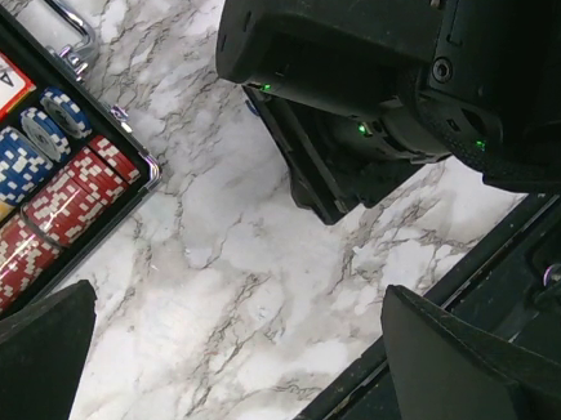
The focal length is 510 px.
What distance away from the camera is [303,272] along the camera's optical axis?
415mm

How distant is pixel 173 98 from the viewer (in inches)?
15.11

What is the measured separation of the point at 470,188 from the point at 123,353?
0.323 m

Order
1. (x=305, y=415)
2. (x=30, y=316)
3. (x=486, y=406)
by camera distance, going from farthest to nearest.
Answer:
(x=305, y=415) → (x=30, y=316) → (x=486, y=406)

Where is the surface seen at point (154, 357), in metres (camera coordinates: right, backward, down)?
(-0.099, -0.387, 0.116)

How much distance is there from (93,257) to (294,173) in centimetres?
16.4

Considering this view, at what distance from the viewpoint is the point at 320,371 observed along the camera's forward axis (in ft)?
1.387

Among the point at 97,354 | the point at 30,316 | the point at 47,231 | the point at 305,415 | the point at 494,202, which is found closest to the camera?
the point at 30,316

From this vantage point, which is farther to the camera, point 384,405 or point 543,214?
point 543,214

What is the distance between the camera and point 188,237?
39.1 centimetres

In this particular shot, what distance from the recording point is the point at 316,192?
30.0 cm

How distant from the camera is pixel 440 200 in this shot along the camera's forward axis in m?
0.444

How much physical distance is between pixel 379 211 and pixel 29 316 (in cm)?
35.0

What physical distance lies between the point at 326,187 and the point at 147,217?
154 mm

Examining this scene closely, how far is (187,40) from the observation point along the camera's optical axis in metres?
0.385

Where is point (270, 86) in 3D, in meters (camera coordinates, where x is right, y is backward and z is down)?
(-0.004, -0.176, -0.042)

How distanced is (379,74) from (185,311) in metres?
0.273

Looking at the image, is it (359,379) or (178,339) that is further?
(359,379)

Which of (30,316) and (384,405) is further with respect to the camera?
(384,405)

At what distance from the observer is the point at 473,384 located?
0.277 feet

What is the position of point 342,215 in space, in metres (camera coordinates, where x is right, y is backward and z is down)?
(0.037, -0.306, 0.004)

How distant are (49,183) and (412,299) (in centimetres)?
27.4

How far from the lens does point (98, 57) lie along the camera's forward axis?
1.211 ft
